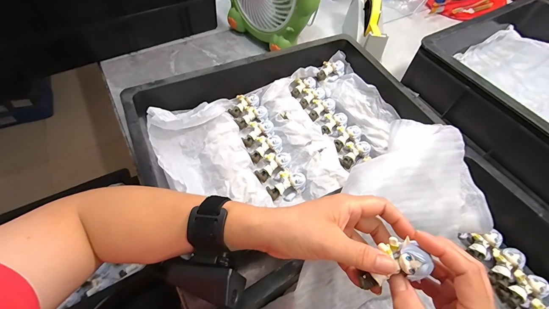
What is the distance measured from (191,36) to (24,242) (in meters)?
0.567

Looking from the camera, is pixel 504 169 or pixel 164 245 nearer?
pixel 164 245

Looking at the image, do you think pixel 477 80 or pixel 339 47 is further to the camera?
pixel 339 47

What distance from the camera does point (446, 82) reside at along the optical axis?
0.484m

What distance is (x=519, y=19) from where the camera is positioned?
23.70 inches

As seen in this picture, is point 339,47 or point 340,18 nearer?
point 339,47

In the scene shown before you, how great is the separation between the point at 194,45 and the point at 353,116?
16.36 inches

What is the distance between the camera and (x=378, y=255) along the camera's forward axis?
0.708 feet

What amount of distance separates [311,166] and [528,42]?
0.617m

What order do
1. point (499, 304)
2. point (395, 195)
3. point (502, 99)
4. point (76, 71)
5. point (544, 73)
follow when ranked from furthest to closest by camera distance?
point (76, 71) → point (544, 73) → point (502, 99) → point (499, 304) → point (395, 195)

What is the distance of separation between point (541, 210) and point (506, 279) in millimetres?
105

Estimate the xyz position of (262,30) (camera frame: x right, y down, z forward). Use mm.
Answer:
(-27, -279, 601)

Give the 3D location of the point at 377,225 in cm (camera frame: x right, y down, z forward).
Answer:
(9.8, 6.7, 25.4)

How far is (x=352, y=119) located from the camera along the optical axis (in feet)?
1.603

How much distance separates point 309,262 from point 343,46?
0.422 meters

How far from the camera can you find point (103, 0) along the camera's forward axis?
0.518 m

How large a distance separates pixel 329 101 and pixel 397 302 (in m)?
0.369

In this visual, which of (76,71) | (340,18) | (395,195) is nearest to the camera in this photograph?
(395,195)

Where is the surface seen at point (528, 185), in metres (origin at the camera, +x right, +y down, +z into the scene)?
(0.424, 0.051, 0.447)

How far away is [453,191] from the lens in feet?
1.101

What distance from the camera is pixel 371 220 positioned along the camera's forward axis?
0.255 meters

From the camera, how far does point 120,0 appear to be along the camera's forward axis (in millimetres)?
523

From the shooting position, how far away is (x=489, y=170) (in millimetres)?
378
